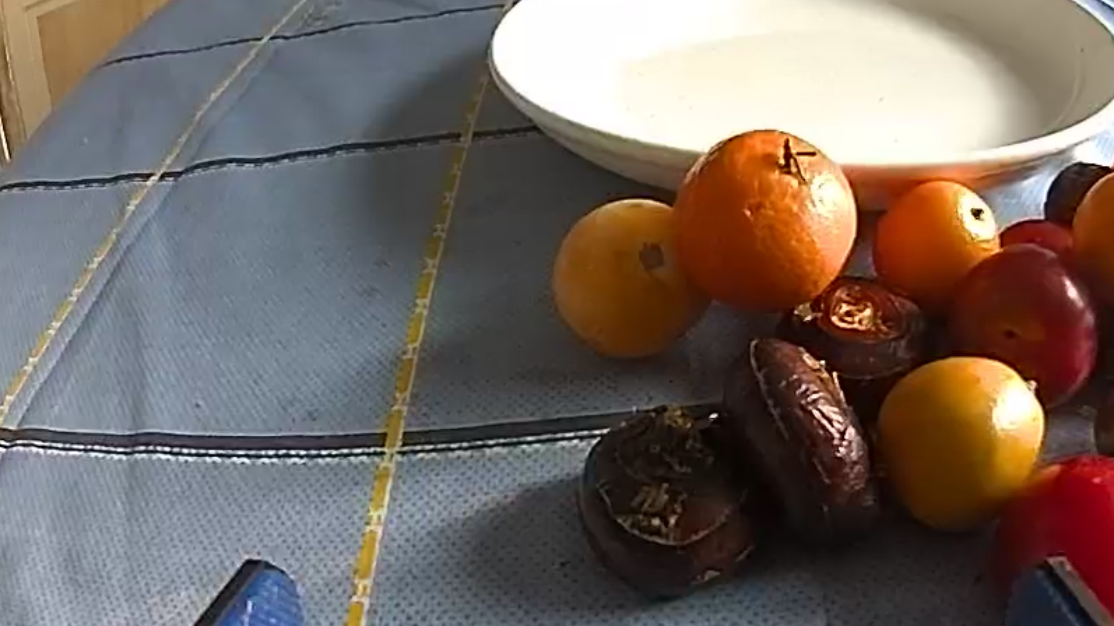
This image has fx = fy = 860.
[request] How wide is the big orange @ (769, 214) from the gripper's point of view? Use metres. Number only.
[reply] 0.044
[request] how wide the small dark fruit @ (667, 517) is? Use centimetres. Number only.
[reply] 3.5
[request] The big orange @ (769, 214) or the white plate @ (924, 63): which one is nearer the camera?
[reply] big orange
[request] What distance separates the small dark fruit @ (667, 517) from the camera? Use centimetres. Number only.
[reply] 16.8
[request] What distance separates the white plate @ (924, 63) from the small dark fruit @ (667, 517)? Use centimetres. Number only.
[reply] 26.5
